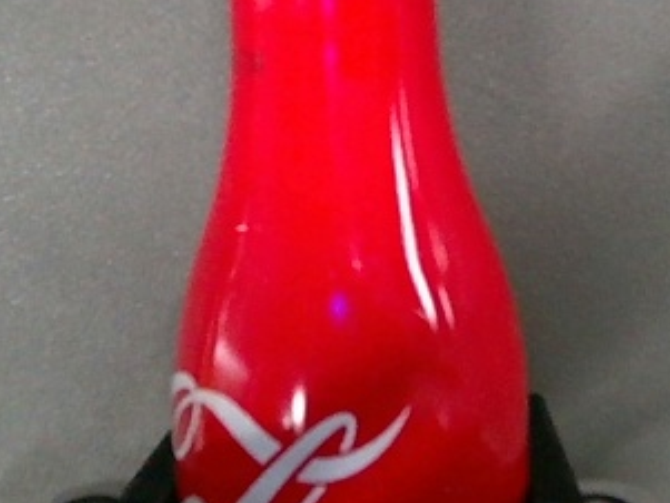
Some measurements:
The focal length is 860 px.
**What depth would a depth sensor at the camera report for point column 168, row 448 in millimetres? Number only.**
134

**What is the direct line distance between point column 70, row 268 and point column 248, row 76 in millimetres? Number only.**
58

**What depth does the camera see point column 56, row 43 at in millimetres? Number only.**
137

